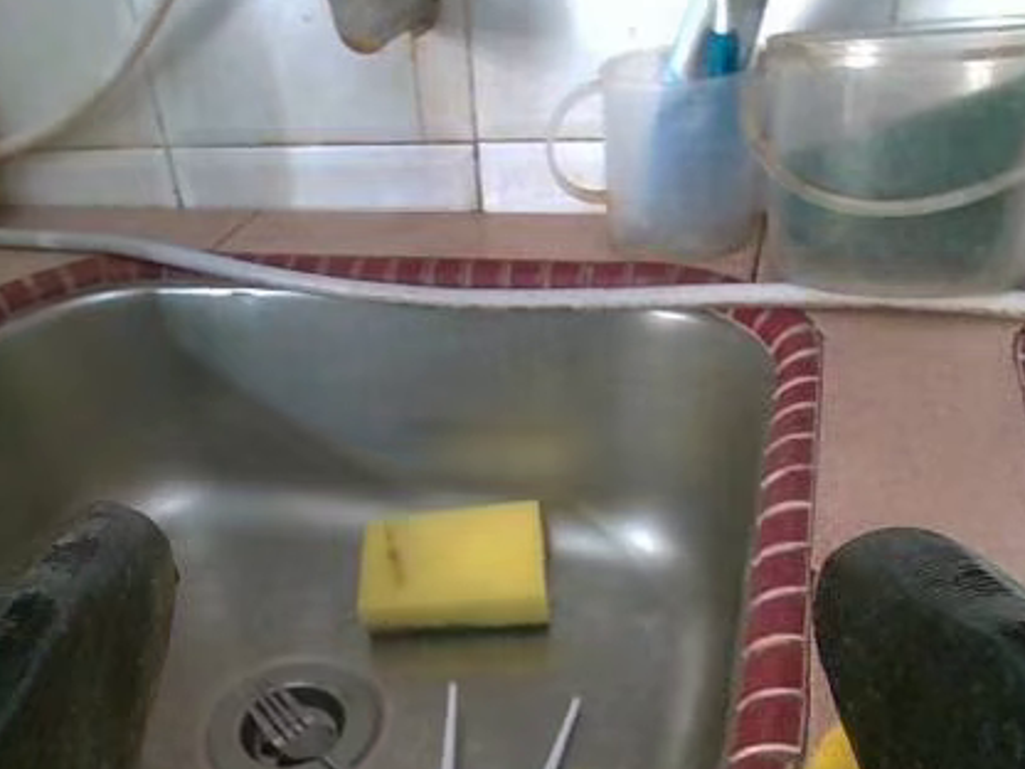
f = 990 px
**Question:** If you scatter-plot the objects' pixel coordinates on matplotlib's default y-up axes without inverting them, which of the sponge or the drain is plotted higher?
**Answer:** The drain

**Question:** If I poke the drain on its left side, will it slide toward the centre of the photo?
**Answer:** Yes

